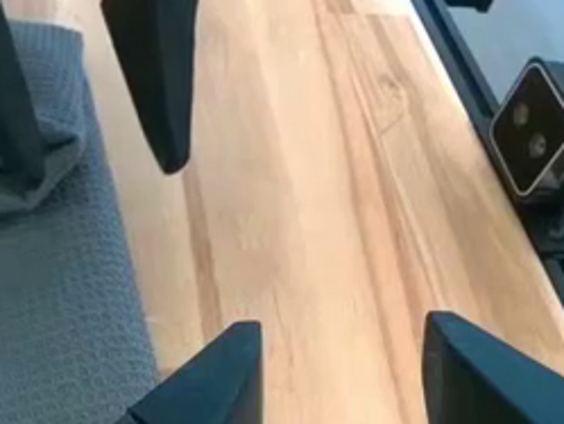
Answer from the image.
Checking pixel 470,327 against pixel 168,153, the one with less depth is pixel 470,327.
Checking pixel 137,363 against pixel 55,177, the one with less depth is pixel 137,363.
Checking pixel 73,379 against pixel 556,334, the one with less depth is pixel 73,379.
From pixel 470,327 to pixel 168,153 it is 126 millimeters.
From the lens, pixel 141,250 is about 264 millimeters away.
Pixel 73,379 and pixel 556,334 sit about 175 millimeters from each other.
